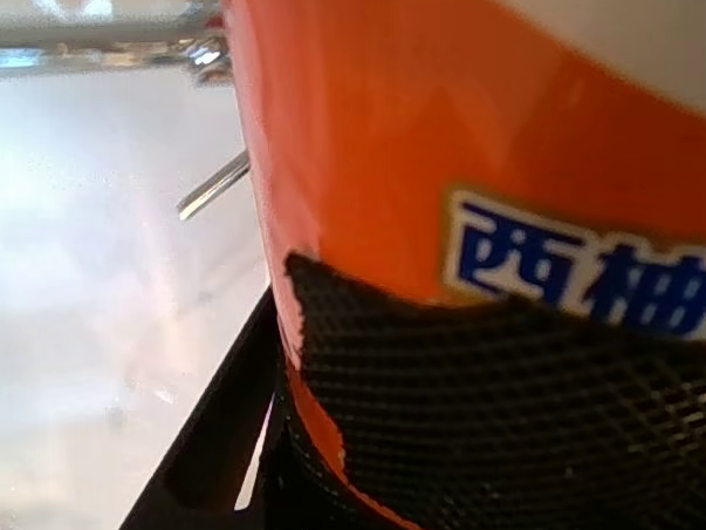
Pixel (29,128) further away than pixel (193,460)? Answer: Yes.
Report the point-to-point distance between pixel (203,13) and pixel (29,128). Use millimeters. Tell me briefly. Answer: Roughly 154 millimeters.
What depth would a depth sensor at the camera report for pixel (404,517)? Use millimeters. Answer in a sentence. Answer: Pixel (404,517) sits about 74 millimeters away.
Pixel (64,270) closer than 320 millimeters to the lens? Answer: No.
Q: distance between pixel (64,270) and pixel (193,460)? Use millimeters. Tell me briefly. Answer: Roughly 501 millimeters in a straight line.
